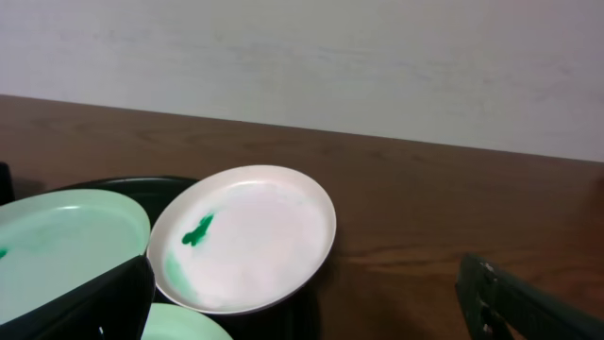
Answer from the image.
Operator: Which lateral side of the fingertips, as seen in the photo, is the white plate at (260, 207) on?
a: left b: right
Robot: a
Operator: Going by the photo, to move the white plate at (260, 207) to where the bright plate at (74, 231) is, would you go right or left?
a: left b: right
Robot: a
